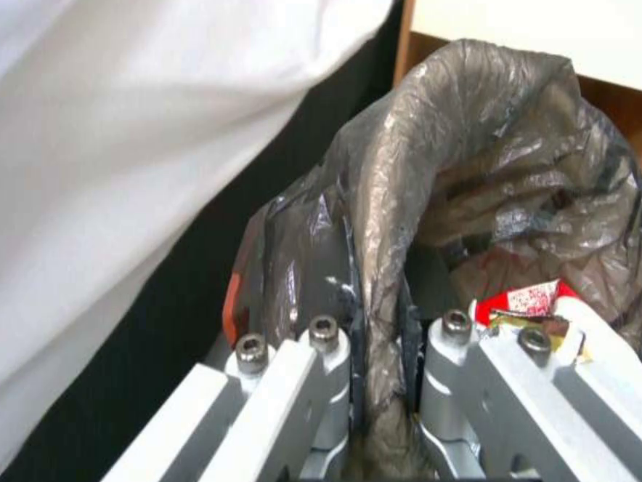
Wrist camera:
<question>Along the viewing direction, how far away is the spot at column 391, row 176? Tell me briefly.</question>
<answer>Along the camera's viewing axis, the spot at column 391, row 176 is 124 millimetres out.</answer>
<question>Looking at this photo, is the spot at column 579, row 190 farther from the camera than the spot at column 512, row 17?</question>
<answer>no</answer>
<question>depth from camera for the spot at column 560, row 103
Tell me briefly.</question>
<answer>From the viewpoint of this photo, the spot at column 560, row 103 is 194 millimetres away.</answer>
